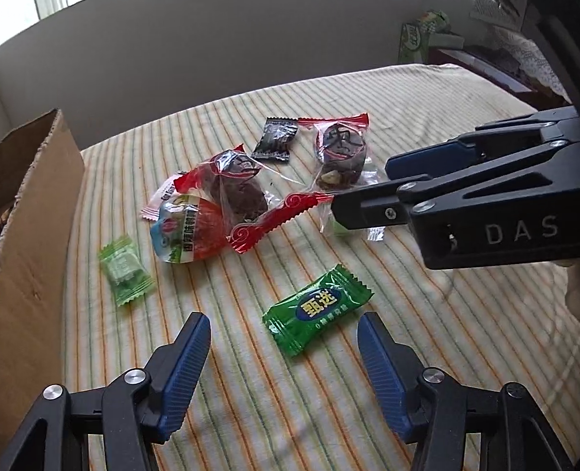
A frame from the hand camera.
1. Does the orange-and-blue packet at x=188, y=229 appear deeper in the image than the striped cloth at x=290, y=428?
yes
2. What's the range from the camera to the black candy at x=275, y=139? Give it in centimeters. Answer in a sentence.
The range from the camera to the black candy at x=275, y=139 is 21.1 cm.
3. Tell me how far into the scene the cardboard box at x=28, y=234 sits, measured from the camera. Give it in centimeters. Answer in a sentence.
Looking through the camera, the cardboard box at x=28, y=234 is about 10.6 cm away.
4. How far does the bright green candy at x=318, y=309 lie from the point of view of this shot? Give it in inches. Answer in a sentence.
Seen from the camera, the bright green candy at x=318, y=309 lies at a depth of 4.9 in.
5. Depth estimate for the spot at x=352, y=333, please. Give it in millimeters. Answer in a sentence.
In this image, the depth of the spot at x=352, y=333 is roughly 123 mm.
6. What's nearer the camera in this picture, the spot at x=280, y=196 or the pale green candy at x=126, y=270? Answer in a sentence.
Of the spot at x=280, y=196 and the pale green candy at x=126, y=270, the one in front from the camera's view is the pale green candy at x=126, y=270.
